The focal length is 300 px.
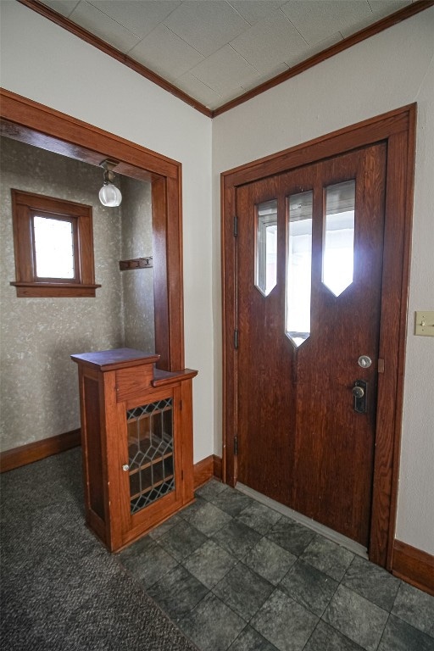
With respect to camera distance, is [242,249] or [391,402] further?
[242,249]

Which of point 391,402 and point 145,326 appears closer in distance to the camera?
point 391,402

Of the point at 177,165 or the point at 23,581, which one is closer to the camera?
the point at 23,581

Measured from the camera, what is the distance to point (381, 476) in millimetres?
1538

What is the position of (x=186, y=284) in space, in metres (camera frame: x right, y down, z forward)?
(-0.22, -0.29, 2.09)

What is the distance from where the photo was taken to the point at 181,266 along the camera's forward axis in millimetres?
2023

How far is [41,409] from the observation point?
8.80 ft

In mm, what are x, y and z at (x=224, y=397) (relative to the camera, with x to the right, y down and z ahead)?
(54, 534, 2221)

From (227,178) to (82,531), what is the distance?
8.03 feet

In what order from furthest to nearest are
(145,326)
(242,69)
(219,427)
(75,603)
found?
(145,326), (219,427), (242,69), (75,603)

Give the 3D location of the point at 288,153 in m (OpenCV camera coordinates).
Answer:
(0.43, -1.02, 1.77)

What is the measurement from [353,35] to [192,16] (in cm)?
80

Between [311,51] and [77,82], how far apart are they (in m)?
1.24

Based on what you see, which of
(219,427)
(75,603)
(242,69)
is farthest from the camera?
(219,427)

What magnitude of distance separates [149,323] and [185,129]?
1703 millimetres

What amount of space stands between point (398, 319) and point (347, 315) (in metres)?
0.25

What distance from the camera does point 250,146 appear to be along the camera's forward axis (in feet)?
6.40

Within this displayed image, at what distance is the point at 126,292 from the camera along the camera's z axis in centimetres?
321

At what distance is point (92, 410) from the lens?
168cm

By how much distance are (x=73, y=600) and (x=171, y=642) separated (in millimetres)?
509

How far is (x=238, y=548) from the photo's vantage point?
65.6 inches

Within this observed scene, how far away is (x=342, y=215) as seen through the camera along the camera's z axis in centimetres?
163

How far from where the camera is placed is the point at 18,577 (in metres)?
1.48
